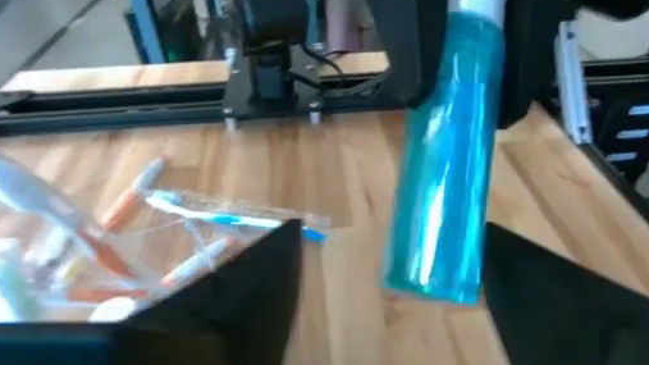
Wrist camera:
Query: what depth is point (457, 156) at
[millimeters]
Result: About 90 mm
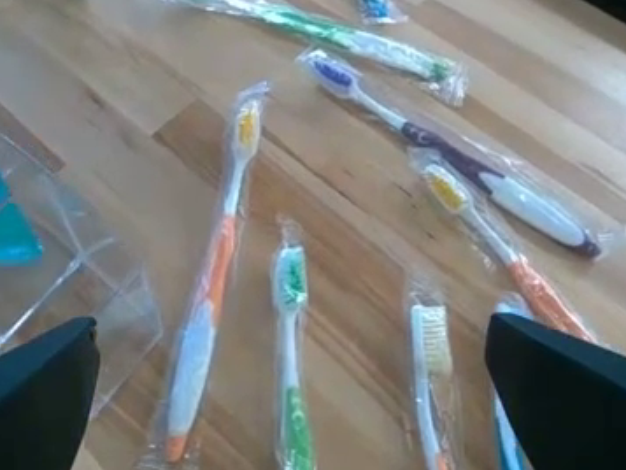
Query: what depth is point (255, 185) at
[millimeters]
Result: About 303 mm
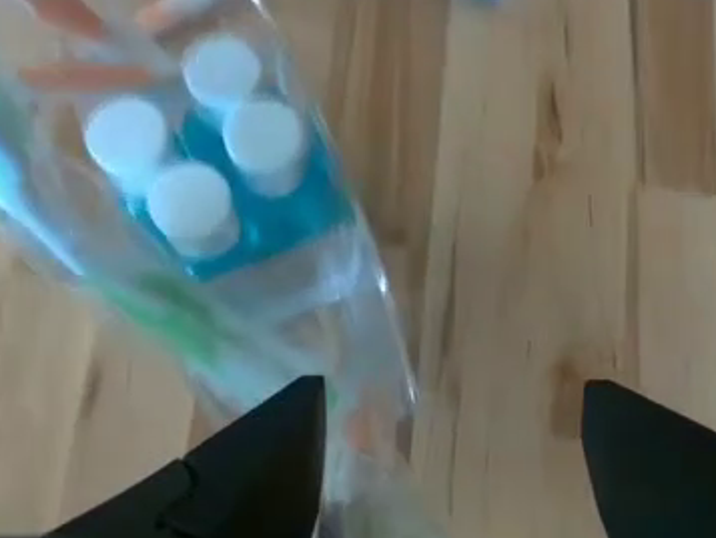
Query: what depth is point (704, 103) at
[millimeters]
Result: About 305 mm
